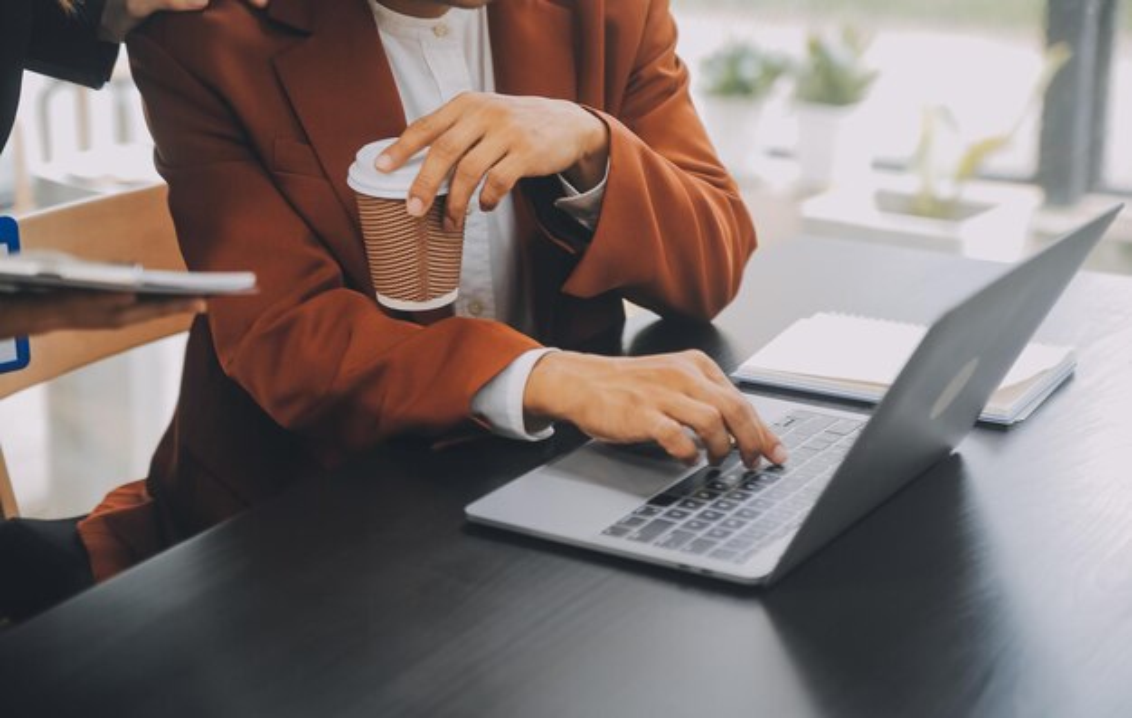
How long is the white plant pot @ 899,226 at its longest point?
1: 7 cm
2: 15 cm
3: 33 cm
3: 33 cm
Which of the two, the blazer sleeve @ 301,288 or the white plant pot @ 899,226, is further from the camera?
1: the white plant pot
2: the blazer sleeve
1: the white plant pot
